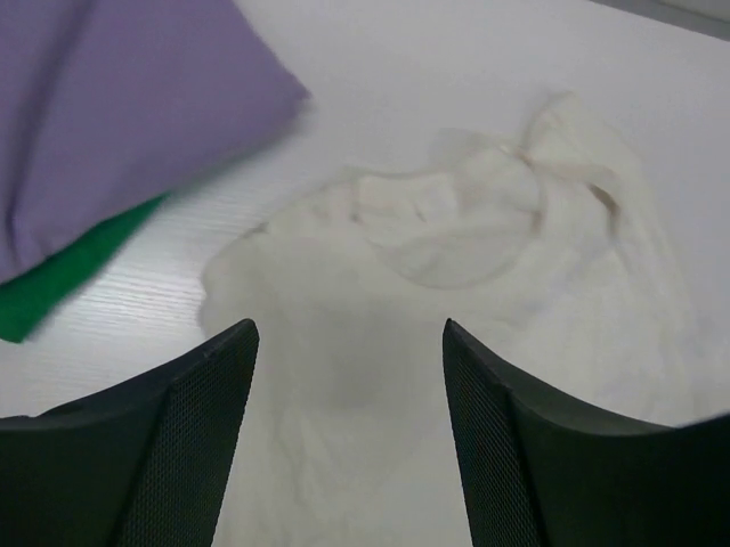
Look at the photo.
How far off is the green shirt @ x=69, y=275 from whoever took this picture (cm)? ~28.1 cm
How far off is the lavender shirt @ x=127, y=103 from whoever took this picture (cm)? ~26.1 cm
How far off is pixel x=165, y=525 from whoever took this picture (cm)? ~8.3 cm
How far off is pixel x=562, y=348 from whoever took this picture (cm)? ~37.9 cm
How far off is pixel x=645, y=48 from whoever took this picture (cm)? ~41.8 cm
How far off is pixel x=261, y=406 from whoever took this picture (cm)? ~32.1 cm
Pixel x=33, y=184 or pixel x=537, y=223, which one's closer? Pixel x=33, y=184
